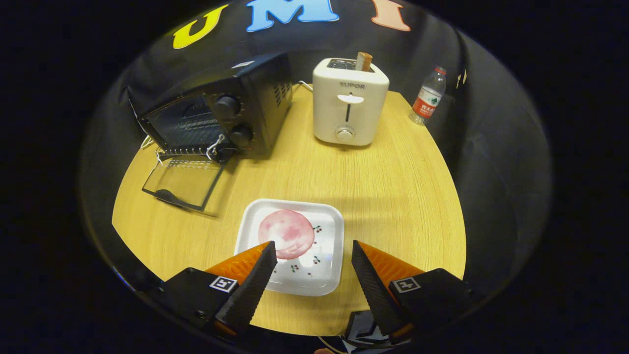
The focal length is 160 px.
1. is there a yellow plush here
No.
2. The white pop-up toaster is how far from the camera? I need it in mm. Leave out the unit.
221
3. Find the depth of pixel (259,243). I need it in mm. Leave out the unit.
216
4. Locate the white square plate and estimate the distance from the camera (mm).
(324,216), 238 millimetres
5. At which pixel can you see the black toaster oven, and how far away, in mm?
(231,111), 178 millimetres
6. Estimate depth: pixel (345,103). I need it in mm. Leave out the unit.
220
